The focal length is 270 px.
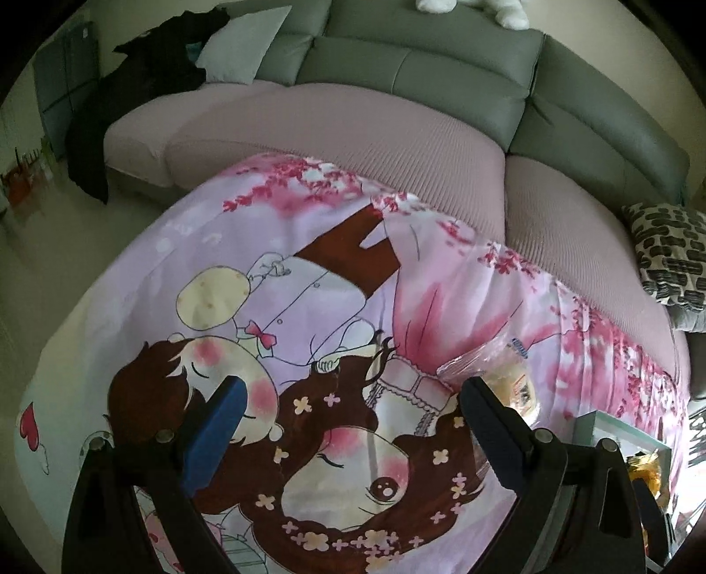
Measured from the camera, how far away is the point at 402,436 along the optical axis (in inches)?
6.99

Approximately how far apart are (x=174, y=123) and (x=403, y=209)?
687 mm

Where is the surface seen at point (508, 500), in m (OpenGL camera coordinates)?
(0.128, -0.161, -0.150)

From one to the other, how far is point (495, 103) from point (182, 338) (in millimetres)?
941

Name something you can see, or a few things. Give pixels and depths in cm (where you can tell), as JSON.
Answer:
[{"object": "wrapped round cake", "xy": [517, 387], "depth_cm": 15.9}, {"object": "cartoon cloth", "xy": [309, 273], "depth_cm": 23.0}, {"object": "box", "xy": [626, 436]}]

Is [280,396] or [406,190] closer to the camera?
[280,396]

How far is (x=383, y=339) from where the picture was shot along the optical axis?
0.212 meters

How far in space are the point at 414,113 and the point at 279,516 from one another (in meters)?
0.790

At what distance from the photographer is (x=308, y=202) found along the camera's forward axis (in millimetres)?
287

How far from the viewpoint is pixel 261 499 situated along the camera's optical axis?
14.0cm

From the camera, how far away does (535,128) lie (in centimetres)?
55.8

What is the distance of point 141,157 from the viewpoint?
20.67 inches

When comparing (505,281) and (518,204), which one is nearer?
(505,281)

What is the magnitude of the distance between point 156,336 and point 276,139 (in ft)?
1.316

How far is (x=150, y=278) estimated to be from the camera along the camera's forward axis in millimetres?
207

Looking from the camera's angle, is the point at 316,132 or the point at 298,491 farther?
the point at 316,132

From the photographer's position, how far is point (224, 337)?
0.190m

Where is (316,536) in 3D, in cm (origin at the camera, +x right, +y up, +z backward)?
(-2.4, -15.6, -13.1)
